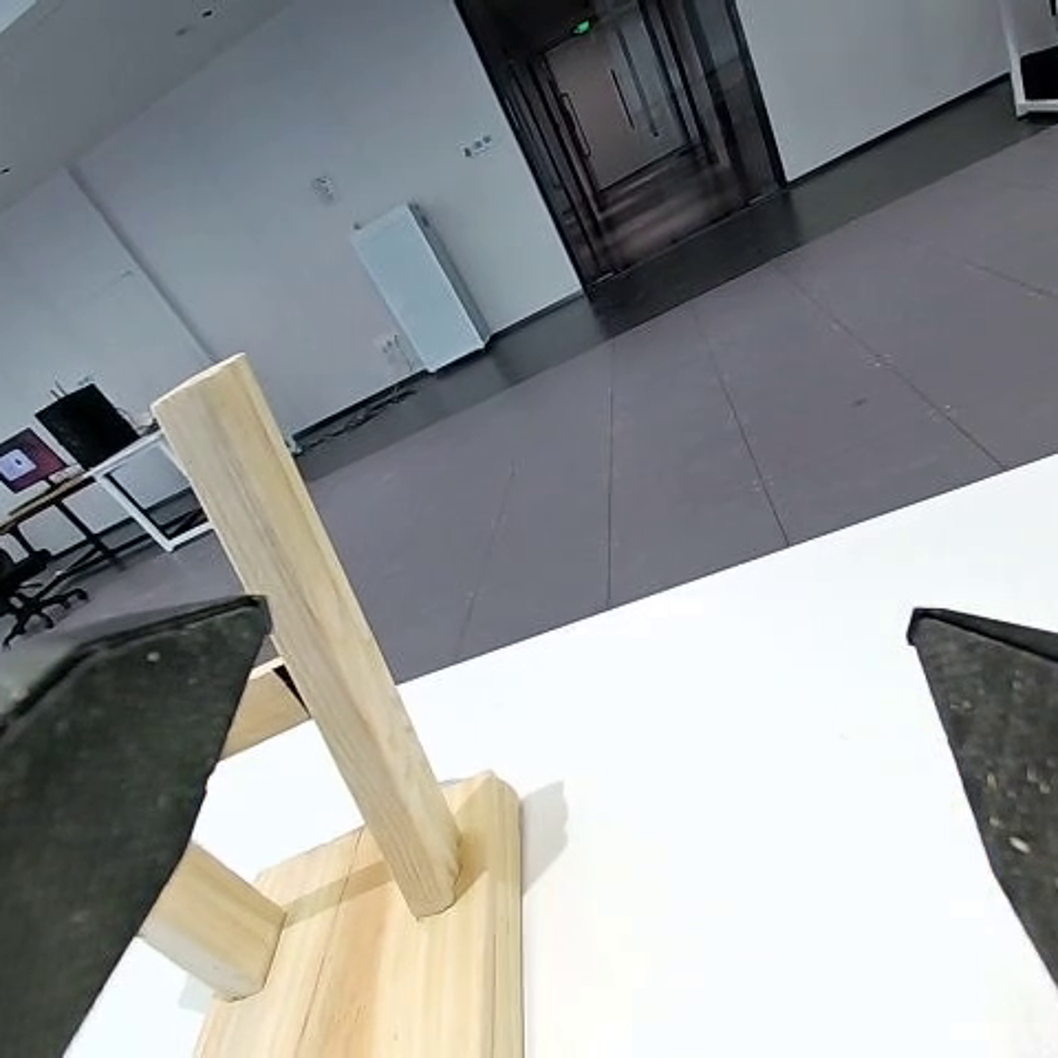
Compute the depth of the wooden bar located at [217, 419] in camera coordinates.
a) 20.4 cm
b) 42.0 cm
a)
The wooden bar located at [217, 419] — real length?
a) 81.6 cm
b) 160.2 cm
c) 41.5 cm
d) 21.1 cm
d)
